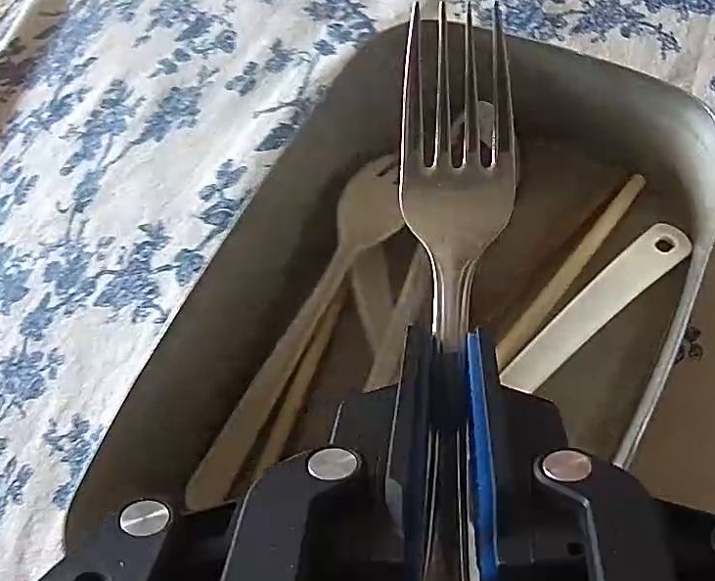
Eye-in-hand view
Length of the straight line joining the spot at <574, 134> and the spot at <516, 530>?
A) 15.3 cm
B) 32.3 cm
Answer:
A)
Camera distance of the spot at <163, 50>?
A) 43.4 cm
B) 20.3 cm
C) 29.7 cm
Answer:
C)
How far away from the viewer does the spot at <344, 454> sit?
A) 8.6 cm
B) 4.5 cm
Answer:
A)
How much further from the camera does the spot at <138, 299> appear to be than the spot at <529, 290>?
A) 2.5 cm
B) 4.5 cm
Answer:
B)
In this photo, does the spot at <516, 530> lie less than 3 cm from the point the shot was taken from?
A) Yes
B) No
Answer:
B)
